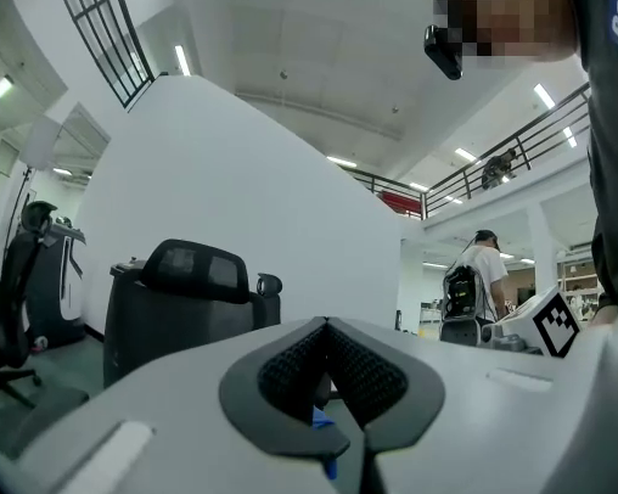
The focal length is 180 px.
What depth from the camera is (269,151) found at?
1.872m

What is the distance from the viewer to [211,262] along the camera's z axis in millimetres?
601

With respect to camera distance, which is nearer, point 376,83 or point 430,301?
point 376,83

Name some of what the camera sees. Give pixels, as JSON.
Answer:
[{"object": "person", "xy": [486, 278]}]

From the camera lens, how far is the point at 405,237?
3.984 meters

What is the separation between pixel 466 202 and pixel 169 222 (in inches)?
184.11

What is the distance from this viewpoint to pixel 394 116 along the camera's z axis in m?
4.137

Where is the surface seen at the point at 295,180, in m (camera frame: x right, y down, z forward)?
(-0.156, -0.700, 1.861)

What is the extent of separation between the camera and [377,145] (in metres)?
5.290

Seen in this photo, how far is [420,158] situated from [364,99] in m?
2.494

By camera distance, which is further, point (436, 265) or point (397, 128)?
point (436, 265)

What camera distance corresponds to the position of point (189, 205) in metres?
1.636

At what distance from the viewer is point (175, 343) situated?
0.497 metres

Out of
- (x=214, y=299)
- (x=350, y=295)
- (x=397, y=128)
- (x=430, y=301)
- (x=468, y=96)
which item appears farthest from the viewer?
(x=430, y=301)

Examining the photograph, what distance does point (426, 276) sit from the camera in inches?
230.01

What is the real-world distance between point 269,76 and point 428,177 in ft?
20.040

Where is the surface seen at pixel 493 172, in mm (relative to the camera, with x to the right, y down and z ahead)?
(3518, -1387, 2330)

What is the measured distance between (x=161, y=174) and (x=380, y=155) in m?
6.276
